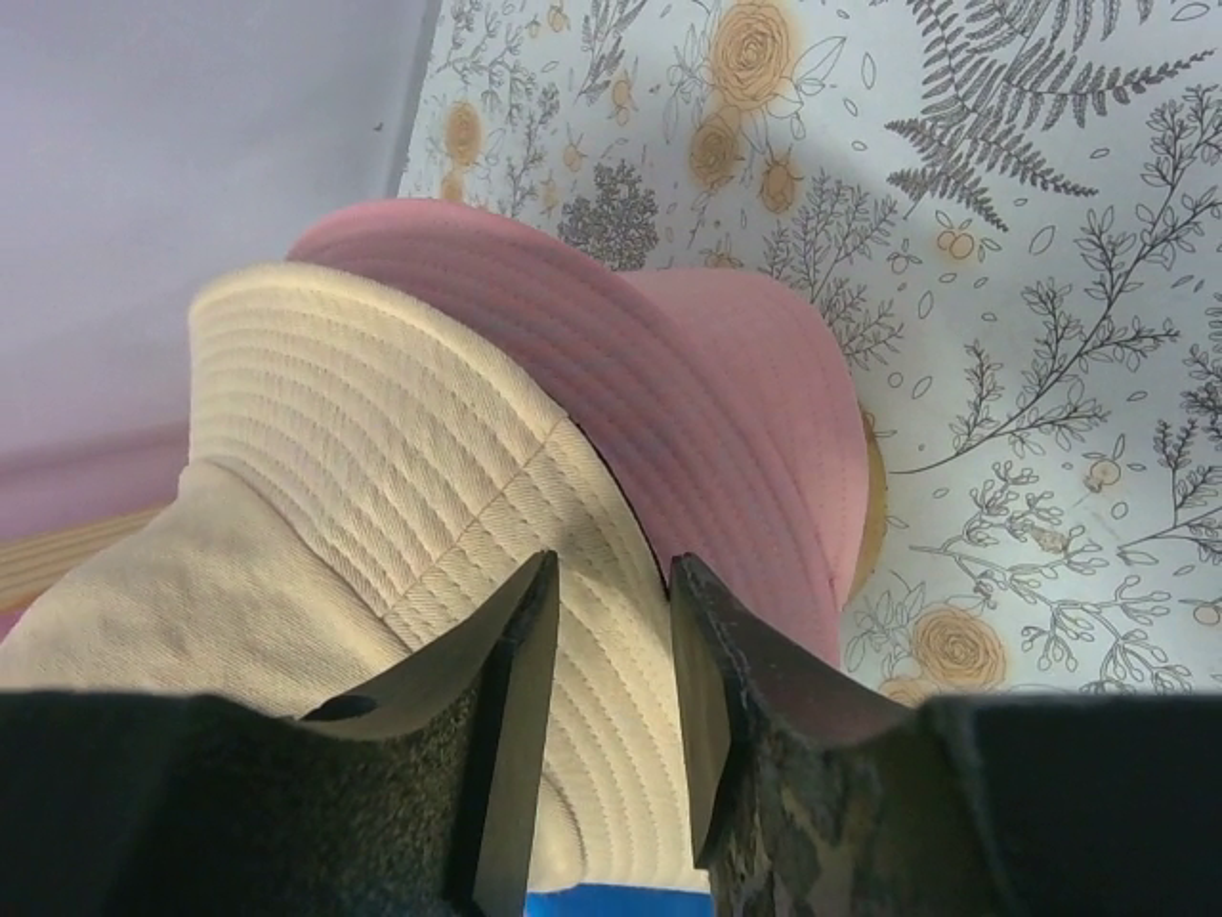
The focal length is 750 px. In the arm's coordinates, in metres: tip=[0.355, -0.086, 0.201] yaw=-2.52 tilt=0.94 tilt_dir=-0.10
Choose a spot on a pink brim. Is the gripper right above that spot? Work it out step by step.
Pink brim: at (707, 383)
Where the gripper would land: (650, 545)
Gap right in the image ≈ -0.010 m (measured parallel to the ground, though from here the point appears right of the landing spot)
Gap up in the image ≈ 0.029 m
Image right, in the arm's axes = (cos(yaw), sin(yaw)) = (cos(-2.52), sin(-2.52)) = (-0.813, -0.582)
Image up, in the arm's axes = (-sin(yaw), cos(yaw)) = (0.582, -0.813)
Move = gap right * image right + gap up * image up = -0.010 * (-0.813, -0.582) + 0.029 * (0.582, -0.813) = (0.025, -0.018) m
Target = tip + move = (0.355, -0.086) + (0.025, -0.018) = (0.380, -0.104) m
Length of the move = sqrt(0.025^2 + (-0.018)^2) = 0.031 m
Lined up (within 0.02 m)? 0.031 >= 0.02, so no
